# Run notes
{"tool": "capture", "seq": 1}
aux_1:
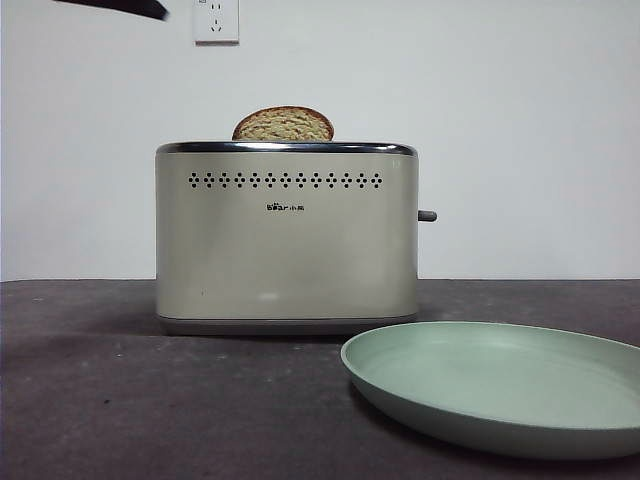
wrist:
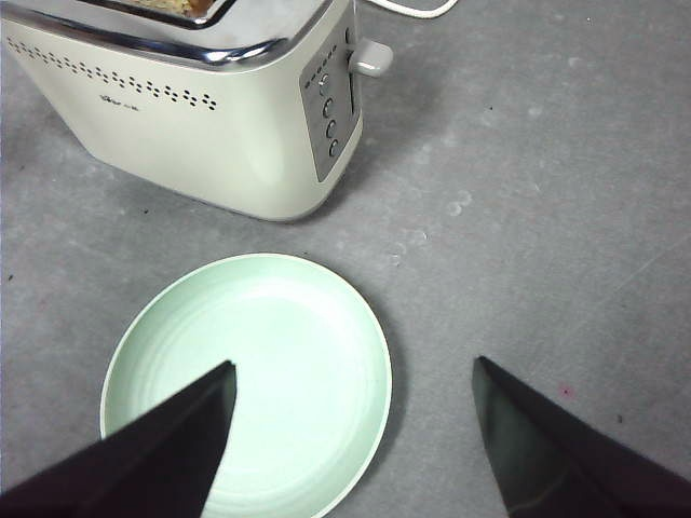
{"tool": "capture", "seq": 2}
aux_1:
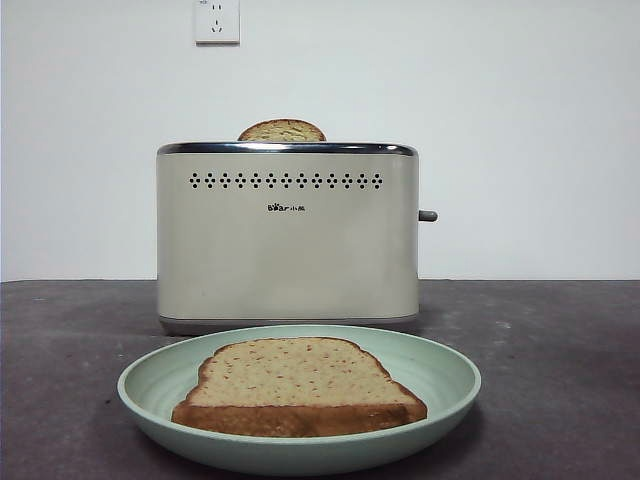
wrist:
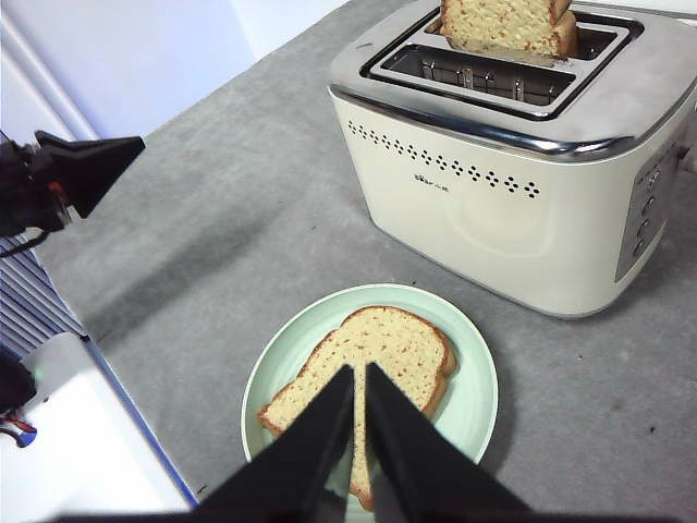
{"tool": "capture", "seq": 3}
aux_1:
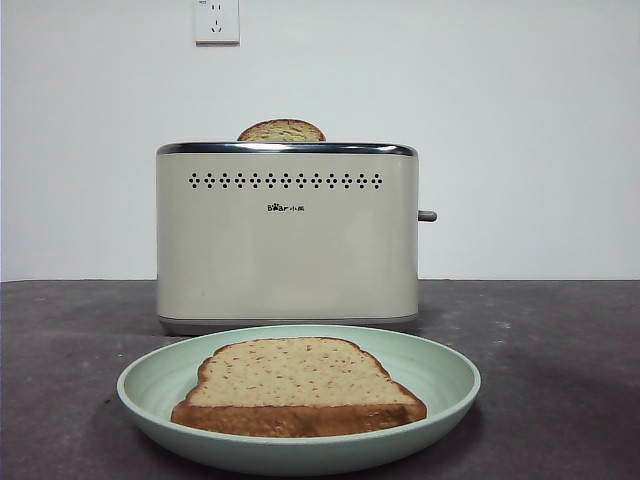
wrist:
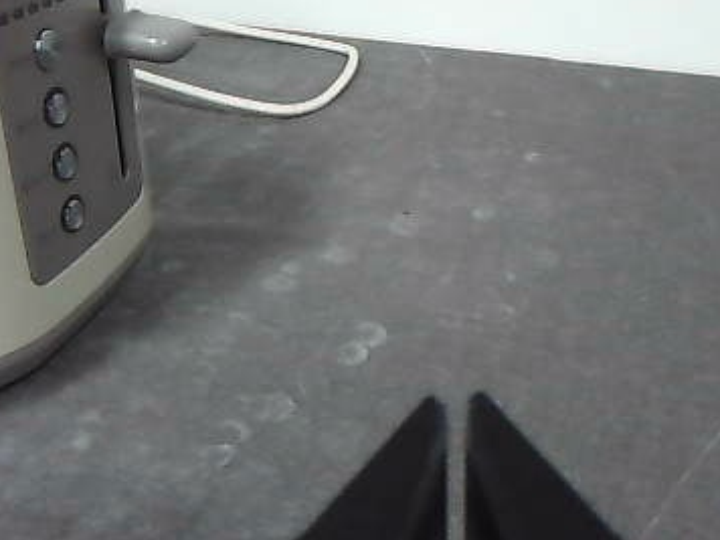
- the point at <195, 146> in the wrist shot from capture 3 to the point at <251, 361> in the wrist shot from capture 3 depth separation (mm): 183
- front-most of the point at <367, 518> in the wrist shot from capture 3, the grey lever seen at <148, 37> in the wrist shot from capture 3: point at <367, 518> in the wrist shot from capture 3
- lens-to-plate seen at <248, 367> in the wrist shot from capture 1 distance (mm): 366
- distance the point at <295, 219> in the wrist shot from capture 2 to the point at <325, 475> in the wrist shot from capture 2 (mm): 504
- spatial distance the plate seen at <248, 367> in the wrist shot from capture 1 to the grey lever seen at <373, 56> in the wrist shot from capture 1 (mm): 245
